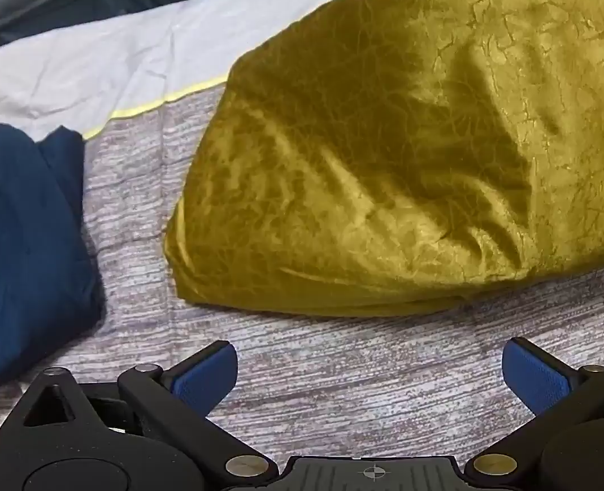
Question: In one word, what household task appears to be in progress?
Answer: Tidying

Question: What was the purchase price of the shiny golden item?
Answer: The purchase price cannot be determined from the photograph.

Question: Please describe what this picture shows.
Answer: A robotic gripper with two blue-padded fingers is positioned over a streaked greyish-purple fabric surface, on which lie a shiny golden-yellow cushion-like item and a dark blue cloth item, with white fabric visible behind them.

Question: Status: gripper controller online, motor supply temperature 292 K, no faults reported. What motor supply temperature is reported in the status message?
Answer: 292 K

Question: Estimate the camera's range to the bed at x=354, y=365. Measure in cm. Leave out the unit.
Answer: 30.8

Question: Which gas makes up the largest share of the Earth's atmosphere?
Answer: Nitrogen

